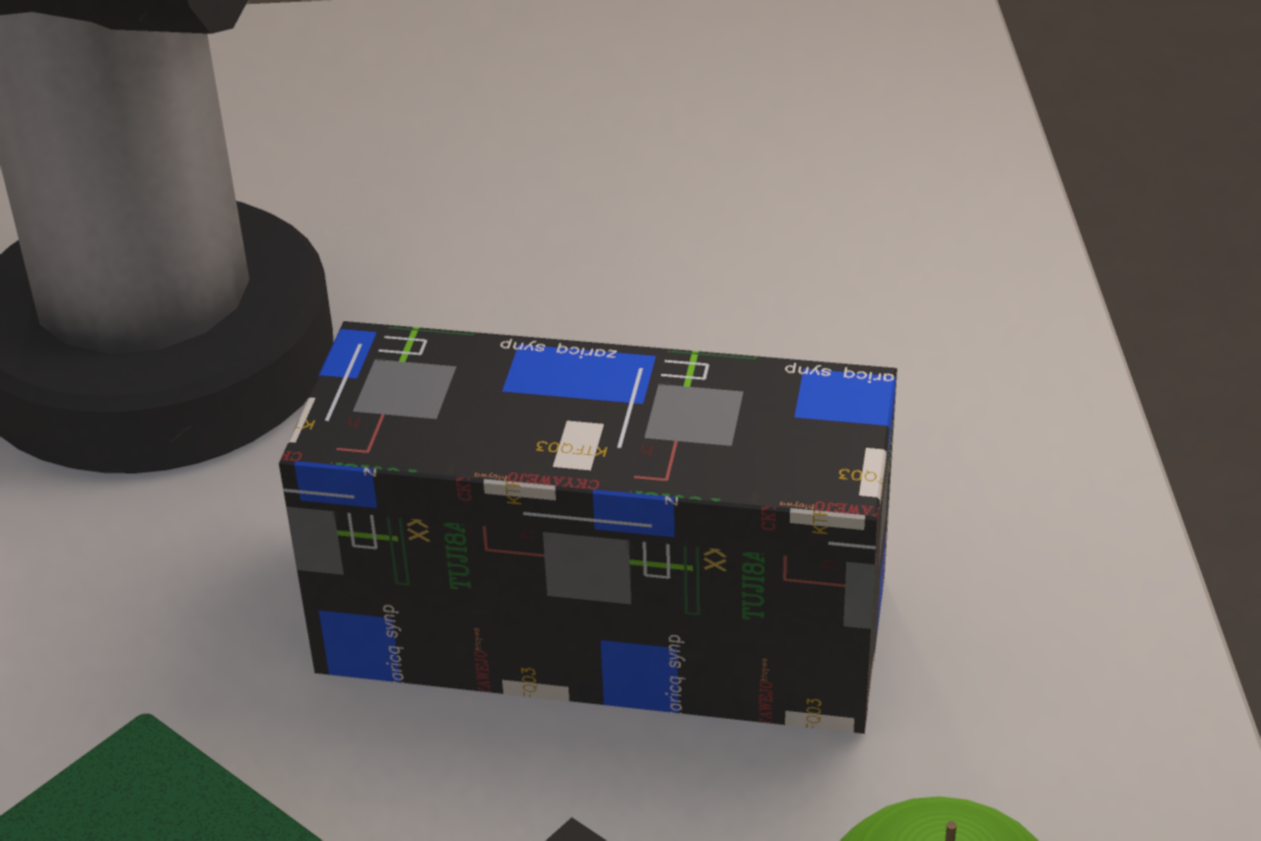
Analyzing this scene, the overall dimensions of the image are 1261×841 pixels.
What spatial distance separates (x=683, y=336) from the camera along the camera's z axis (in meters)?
0.820

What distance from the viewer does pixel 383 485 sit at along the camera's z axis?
634 mm

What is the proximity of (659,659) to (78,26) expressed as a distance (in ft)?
0.870

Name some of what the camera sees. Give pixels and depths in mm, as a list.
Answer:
- box [595, 522]: 628 mm

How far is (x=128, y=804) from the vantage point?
2.019 ft

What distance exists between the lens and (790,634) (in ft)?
2.110

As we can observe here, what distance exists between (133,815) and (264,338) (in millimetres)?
209

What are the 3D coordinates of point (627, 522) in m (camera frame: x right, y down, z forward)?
(-0.001, 0.029, 0.626)

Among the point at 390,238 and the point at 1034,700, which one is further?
the point at 390,238

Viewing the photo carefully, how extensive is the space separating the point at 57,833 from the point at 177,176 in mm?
231

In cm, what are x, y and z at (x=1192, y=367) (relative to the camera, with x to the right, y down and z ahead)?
(49.8, -4.7, 195.7)

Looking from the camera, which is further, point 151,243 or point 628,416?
point 151,243

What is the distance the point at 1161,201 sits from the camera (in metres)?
2.158

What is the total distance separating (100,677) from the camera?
693 millimetres

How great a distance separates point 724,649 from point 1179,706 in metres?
0.142

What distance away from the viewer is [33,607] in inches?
28.28

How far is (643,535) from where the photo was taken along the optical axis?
62.8 centimetres
